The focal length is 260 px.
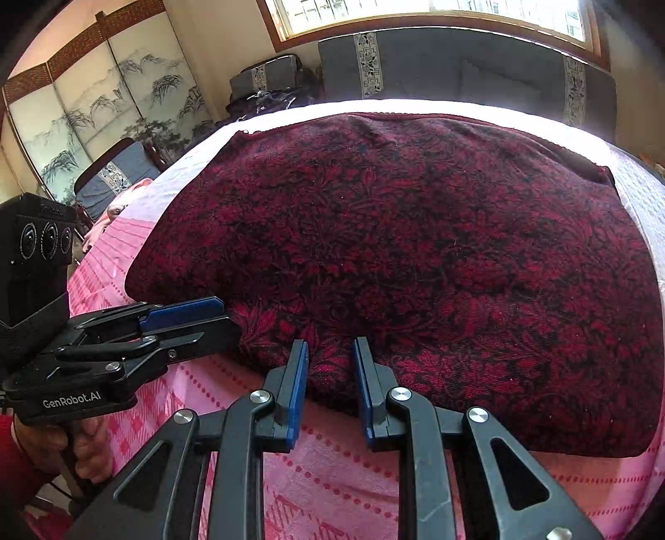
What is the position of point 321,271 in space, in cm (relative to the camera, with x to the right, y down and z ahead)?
(-0.6, -0.6, 14.0)

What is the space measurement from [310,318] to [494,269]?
98mm

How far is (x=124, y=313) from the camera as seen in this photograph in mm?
130

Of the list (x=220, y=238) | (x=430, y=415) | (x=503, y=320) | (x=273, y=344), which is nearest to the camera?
(x=430, y=415)

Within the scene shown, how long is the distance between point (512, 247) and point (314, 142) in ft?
0.56

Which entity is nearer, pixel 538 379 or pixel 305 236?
pixel 538 379

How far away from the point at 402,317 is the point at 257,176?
16.2cm

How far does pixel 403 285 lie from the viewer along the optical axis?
12.3 centimetres

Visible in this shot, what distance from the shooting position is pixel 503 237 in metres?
0.11

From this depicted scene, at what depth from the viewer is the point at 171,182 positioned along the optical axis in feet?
1.48

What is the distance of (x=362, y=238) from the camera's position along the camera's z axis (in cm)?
14.0

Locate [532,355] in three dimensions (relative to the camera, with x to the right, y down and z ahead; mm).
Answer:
(89, 32, 85)

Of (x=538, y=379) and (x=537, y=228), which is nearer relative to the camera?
(x=538, y=379)

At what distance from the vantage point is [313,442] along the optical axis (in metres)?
0.10

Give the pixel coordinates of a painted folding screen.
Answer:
[96,112]

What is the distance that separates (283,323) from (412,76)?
50.94 inches

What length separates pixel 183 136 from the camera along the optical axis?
1.51 metres

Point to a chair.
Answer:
[112, 175]

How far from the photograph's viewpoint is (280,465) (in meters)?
0.10
